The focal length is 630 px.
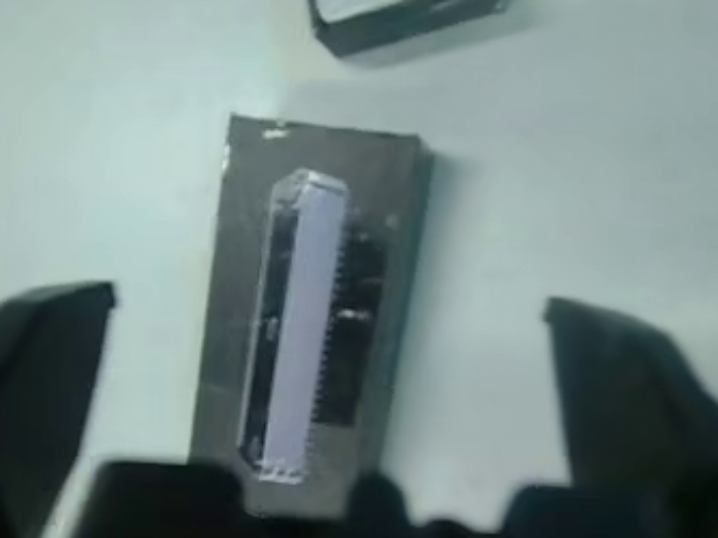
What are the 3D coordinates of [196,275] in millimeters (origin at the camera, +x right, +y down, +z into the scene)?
(-56, 2, 215)

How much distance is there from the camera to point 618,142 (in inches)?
7.11

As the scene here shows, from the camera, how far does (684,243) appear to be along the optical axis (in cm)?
17.6

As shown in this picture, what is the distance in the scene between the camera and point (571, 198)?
184 millimetres

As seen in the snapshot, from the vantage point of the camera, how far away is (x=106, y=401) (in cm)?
22.5

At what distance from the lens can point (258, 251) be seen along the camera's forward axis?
7.09 inches

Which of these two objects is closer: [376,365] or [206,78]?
[376,365]

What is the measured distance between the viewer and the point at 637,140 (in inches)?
7.06

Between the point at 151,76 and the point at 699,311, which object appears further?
the point at 151,76

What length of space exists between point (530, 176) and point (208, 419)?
11.7 cm

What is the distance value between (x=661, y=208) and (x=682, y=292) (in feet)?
0.076

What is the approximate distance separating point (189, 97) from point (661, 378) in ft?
0.573

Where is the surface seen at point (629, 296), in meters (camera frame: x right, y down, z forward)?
(0.075, 0.008, 0.180)

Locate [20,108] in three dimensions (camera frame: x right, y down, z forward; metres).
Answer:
(-0.122, -0.058, 0.232)

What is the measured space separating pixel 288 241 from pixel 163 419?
0.294ft

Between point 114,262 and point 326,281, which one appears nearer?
point 326,281

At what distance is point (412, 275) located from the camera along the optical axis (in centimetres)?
18.9

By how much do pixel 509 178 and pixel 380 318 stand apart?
0.183 feet

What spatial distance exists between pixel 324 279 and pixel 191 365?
7.1 centimetres

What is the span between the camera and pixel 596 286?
0.182 metres

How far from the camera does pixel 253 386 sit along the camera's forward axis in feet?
0.591
